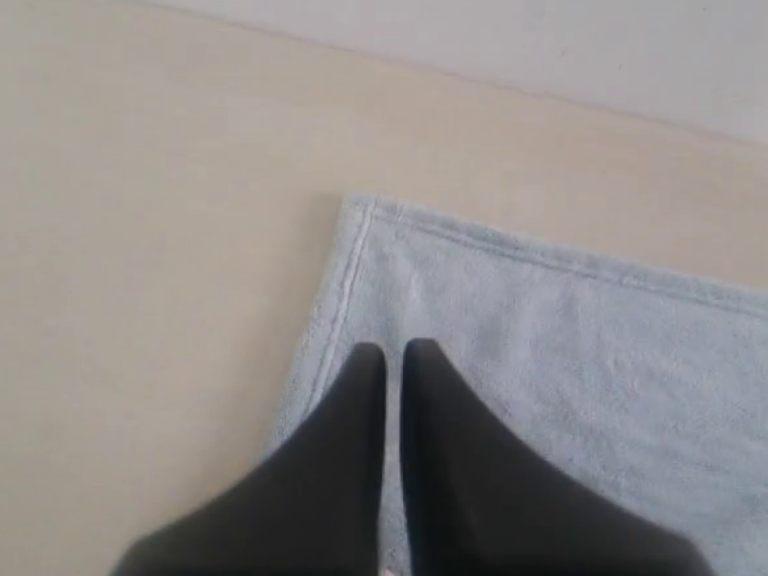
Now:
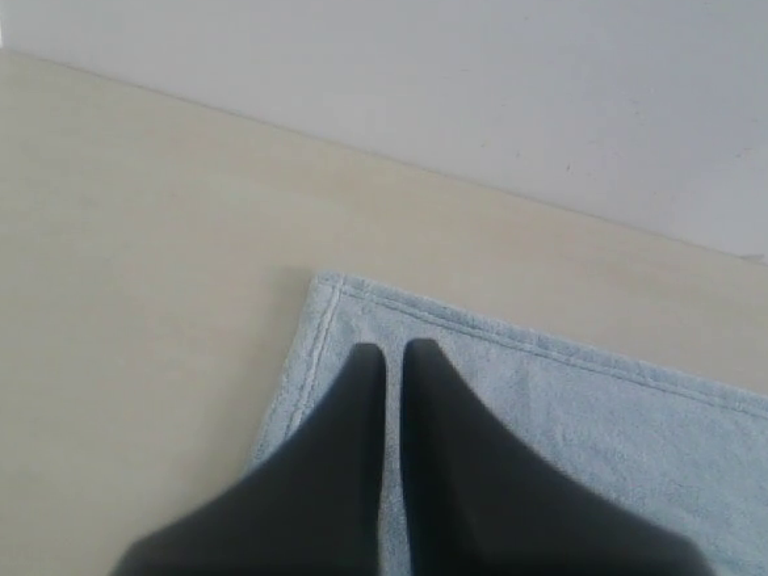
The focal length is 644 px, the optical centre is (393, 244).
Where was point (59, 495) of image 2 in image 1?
[91, 437]
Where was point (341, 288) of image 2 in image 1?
[373, 212]
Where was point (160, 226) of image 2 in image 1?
[180, 154]
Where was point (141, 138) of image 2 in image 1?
[155, 60]
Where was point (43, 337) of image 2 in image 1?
[67, 276]
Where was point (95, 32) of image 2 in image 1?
out of view
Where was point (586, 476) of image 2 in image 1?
[640, 404]
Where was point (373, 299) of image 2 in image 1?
[407, 223]
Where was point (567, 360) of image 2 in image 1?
[619, 280]
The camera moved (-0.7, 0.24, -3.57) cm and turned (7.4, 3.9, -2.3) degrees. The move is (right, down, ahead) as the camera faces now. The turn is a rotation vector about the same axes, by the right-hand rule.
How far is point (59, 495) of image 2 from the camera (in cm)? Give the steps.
In image 1: (91, 437)
Lens distortion: small
Corrected for the turn = (91, 437) rotated by (-7.4, -3.9, 2.3) degrees = (9, 526)
Parallax in x = 9 - 59 = -50 px
Pixels from centre = 9 - 393 = -384 px
Depth = (focal length * move right - pixels from centre * move ahead) / parallax = (644 * (-0.7) - (-384) * (-3.57)) / (-50) = (-450.8 - 1370.88) / (-50) = -1821.68 / (-50) = 36.4 cm
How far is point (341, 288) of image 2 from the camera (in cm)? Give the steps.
In image 1: (373, 212)
Lens distortion: small
Corrected for the turn = (373, 212) rotated by (-7.4, -3.9, 2.3) degrees = (328, 294)
Parallax in x = 328 - 341 = -13 px
Pixels from centre = 328 - 393 = -65 px
Depth = (focal length * move right - pixels from centre * move ahead) / parallax = (644 * (-0.7) - (-65) * (-3.57)) / (-13) = (-450.8 - 232.05) / (-13) = -682.85 / (-13) = 52.5 cm
